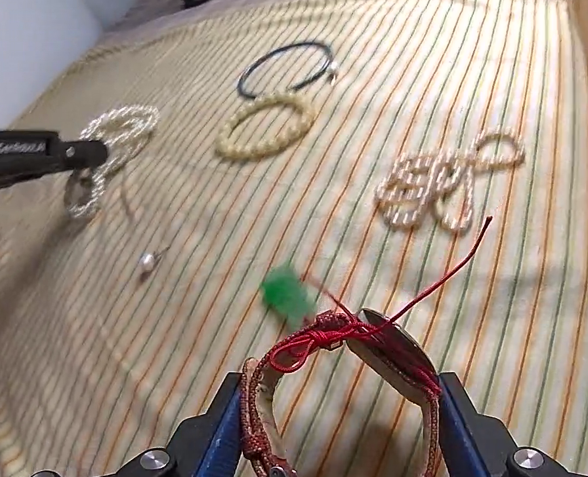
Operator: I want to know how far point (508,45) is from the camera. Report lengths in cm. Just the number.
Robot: 21.1
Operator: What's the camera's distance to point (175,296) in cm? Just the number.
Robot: 19.0
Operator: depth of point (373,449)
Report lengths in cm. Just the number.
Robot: 12.2
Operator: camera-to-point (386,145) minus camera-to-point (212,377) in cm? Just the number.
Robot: 3.4
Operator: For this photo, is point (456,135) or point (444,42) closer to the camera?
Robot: point (456,135)
